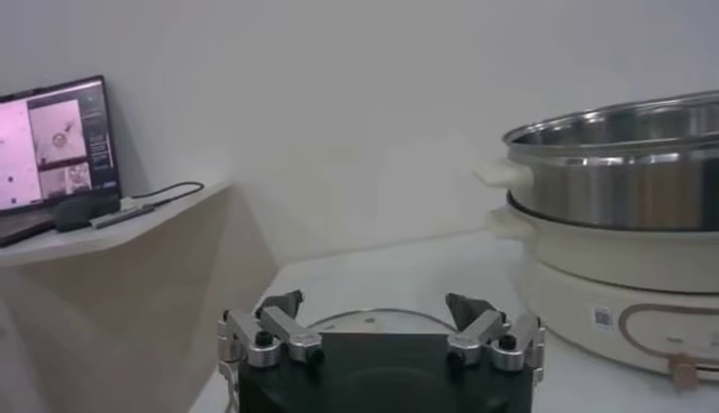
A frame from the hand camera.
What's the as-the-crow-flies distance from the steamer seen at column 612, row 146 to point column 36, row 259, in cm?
The steamer seen at column 612, row 146 and point column 36, row 259 sit about 63 centimeters from each other.
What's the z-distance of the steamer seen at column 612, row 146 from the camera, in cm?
The distance between the lens and the steamer seen at column 612, row 146 is 29 centimeters.
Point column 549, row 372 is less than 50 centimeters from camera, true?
yep
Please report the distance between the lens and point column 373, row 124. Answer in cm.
Point column 373, row 124 lies at roughly 72 centimeters from the camera.
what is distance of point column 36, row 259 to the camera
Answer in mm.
Point column 36, row 259 appears at a camera distance of 453 millimeters.
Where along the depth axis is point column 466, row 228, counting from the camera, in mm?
The estimated depth of point column 466, row 228 from the camera is 754 millimeters.
